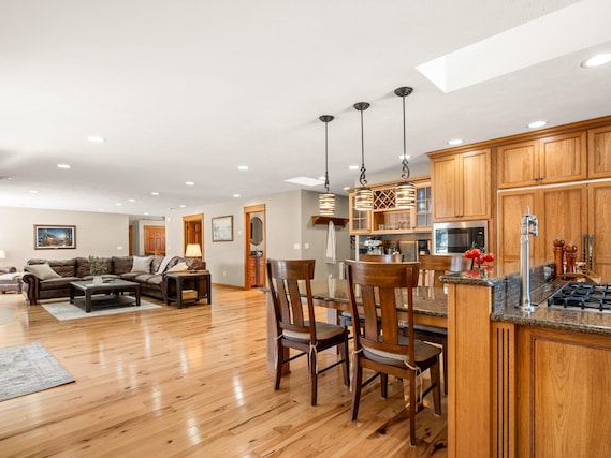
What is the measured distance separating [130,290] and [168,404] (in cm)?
443

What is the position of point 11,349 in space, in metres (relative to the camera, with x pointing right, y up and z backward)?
(-3.11, -1.27, -3.73)

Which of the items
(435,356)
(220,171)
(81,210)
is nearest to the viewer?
(435,356)

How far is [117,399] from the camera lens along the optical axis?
2536 millimetres

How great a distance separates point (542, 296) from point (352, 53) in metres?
1.76

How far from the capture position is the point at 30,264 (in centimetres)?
731

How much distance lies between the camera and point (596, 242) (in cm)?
320

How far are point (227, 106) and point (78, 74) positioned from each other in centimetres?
100

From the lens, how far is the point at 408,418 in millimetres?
2202

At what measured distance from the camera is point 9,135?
3536 mm

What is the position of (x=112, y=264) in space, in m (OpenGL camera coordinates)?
(-4.54, -0.83, -8.21)

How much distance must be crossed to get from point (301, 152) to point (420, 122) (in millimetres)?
1565

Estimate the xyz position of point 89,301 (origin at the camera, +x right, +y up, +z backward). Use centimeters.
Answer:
(-347, -118, -564)

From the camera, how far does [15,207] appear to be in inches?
385

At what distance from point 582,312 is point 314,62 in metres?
1.93

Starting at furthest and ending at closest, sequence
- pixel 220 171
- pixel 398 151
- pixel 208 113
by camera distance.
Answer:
pixel 220 171, pixel 398 151, pixel 208 113

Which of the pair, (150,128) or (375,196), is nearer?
(150,128)

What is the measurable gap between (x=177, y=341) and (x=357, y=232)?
325 cm

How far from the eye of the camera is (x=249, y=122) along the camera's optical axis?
321 cm

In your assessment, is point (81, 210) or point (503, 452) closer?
point (503, 452)

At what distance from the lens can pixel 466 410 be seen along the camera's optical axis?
1.53 metres

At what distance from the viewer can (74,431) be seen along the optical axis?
2117mm

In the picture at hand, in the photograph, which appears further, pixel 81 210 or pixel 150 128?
pixel 81 210
